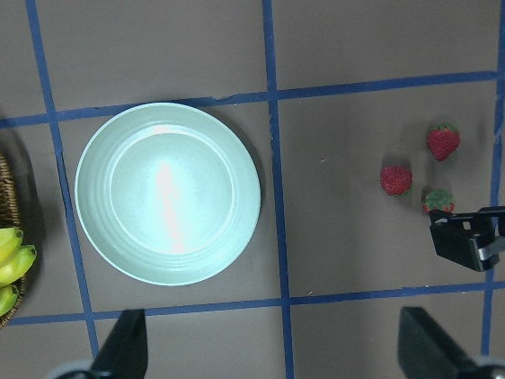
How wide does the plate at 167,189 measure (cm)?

Around 19.7 cm

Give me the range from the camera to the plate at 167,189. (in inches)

Around 18.1 in

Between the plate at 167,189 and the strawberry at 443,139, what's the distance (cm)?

Around 29.2 cm

